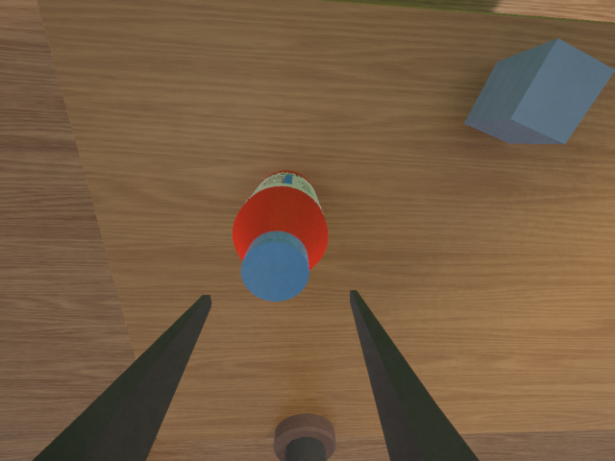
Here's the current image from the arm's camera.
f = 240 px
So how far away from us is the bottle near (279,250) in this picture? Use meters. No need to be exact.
0.10 m
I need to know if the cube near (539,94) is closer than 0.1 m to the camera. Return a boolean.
false
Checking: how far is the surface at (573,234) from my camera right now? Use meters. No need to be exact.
0.26 m
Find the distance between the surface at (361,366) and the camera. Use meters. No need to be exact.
0.31 m
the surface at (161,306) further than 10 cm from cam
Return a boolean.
true
